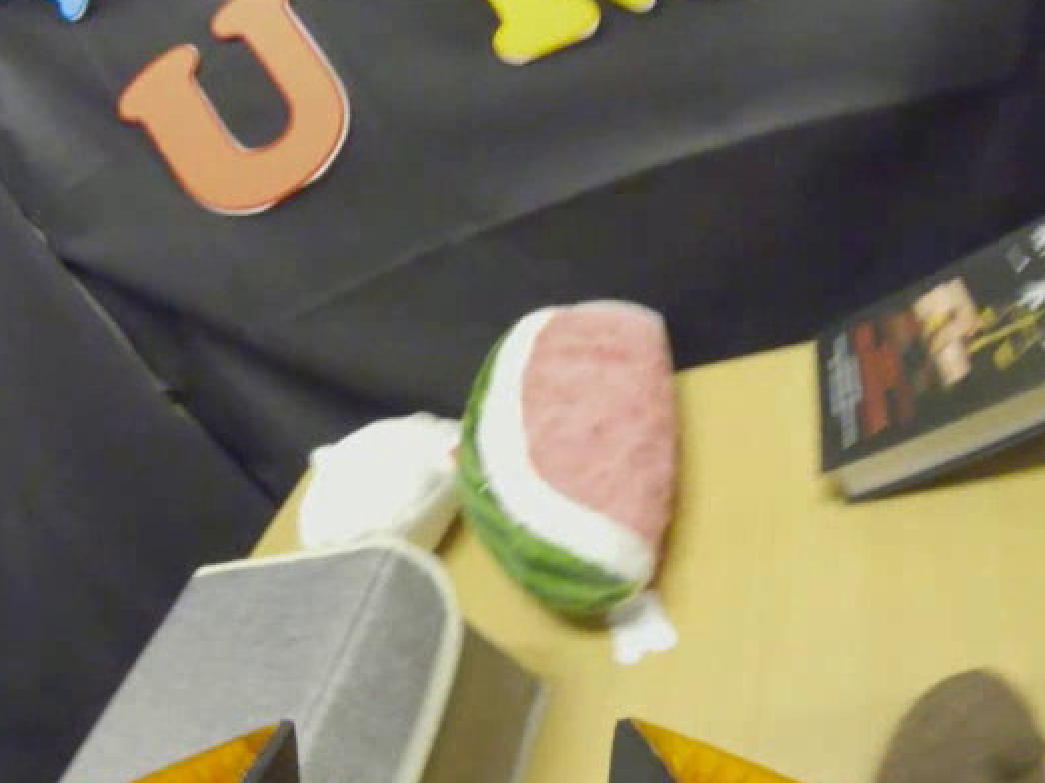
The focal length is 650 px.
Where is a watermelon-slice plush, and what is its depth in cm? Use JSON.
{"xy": [566, 450], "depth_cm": 39.0}
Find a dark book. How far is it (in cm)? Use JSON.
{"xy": [912, 380], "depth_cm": 35.1}
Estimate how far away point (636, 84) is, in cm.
51.3
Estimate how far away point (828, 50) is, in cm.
41.3
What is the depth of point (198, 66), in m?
0.626
